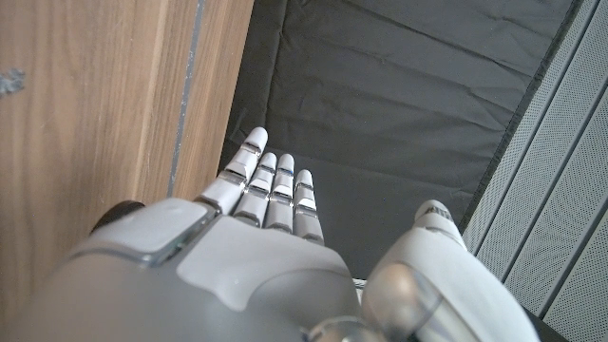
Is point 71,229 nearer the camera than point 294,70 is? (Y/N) Y.
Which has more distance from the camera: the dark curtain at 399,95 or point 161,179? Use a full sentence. Comparing point 161,179 with the dark curtain at 399,95, the object at greater depth is the dark curtain at 399,95.
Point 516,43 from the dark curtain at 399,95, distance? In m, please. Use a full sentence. A string stretched from point 516,43 to the dark curtain at 399,95 would measure 0.362 m.
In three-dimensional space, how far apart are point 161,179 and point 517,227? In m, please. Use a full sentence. Measured point to point, point 161,179 and point 517,227 are 1.652 m apart.
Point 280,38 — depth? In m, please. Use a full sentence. The distance between the lens and point 280,38 is 0.548 m.
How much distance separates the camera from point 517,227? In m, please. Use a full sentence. Along the camera's viewing axis, point 517,227 is 1.177 m out.
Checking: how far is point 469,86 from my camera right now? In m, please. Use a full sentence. The depth of point 469,86 is 0.631 m.
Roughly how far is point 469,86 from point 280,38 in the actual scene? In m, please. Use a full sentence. The estimated distance from point 280,38 to point 469,86 is 0.567 m.
